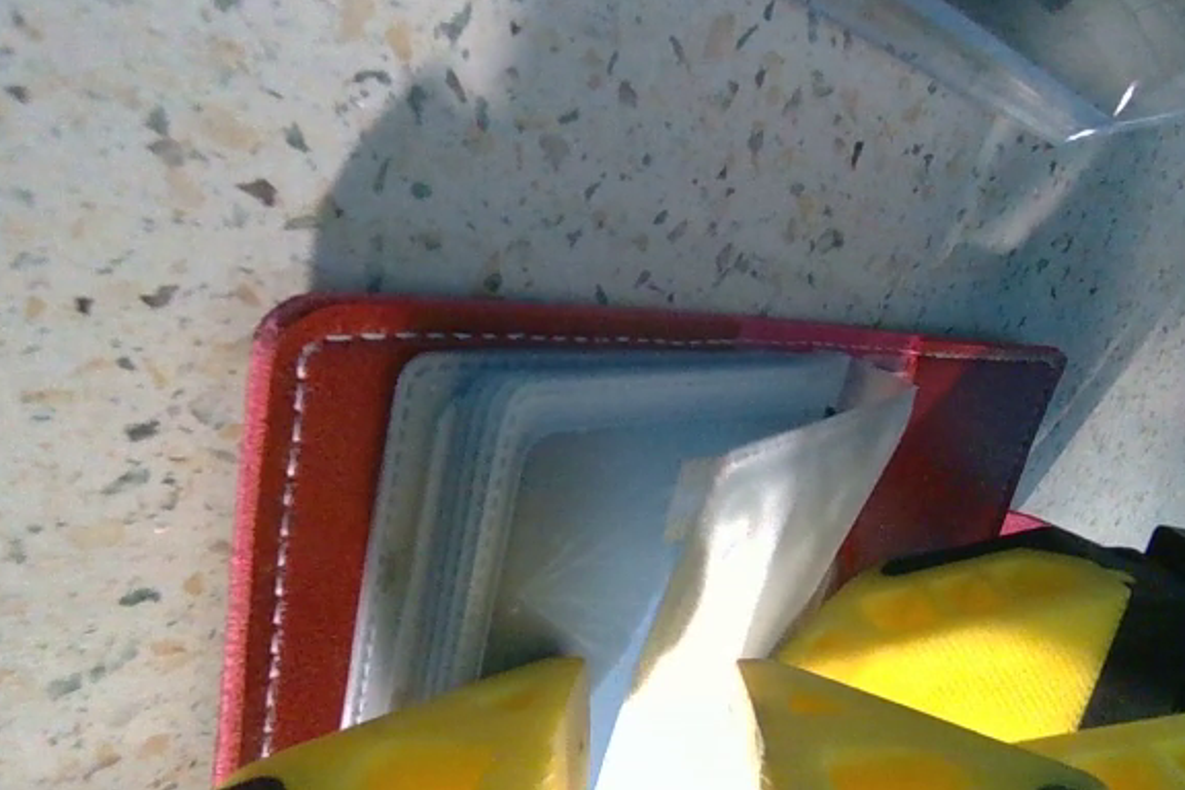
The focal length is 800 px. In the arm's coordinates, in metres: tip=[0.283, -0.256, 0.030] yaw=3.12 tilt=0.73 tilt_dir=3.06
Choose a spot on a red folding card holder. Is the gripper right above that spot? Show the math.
Red folding card holder: at (330, 356)
Going straight down, the gripper lands at: (616, 661)
Offset right in the picture ≈ -0.023 m
Offset up in the picture ≈ 0.046 m
Picture right, in the arm's axes = (cos(yaw), sin(yaw)) = (cos(3.12), sin(3.12)) = (-1.000, 0.022)
Picture up, in the arm's axes = (-sin(yaw), cos(yaw)) = (-0.022, -1.000)
Move = offset right × picture right + offset up × picture up = -0.023 × (-1.000, 0.022) + 0.046 × (-0.022, -1.000) = (0.022, -0.047) m
New position = tip + move = (0.283, -0.256) + (0.022, -0.047) = (0.305, -0.303) m
Length of the move = √(0.022² + (-0.047)²) = 0.052 m
Lined up (within 0.02 m)? 0.052 ≥ 0.02, so no
